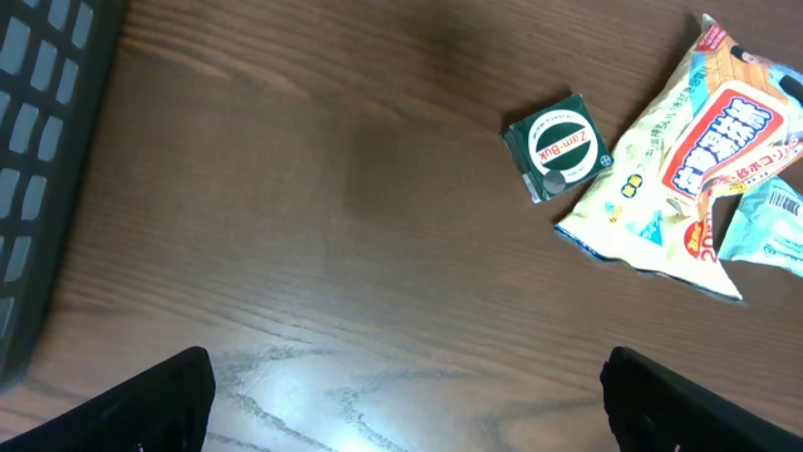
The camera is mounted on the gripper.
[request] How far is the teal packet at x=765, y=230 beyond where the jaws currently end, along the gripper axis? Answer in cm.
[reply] 23.9 centimeters.
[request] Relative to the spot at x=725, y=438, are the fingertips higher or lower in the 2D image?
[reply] Higher.
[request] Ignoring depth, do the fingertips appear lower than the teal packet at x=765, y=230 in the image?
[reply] Yes.
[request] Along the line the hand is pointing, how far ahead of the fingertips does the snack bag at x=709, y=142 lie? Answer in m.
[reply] 0.217 meters.
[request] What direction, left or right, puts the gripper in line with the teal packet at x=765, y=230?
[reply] Right.
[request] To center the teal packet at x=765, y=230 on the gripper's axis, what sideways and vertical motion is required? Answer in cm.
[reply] Right: 31.0 centimeters, then down: 8.2 centimeters.
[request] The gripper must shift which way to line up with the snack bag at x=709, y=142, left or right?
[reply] Right.
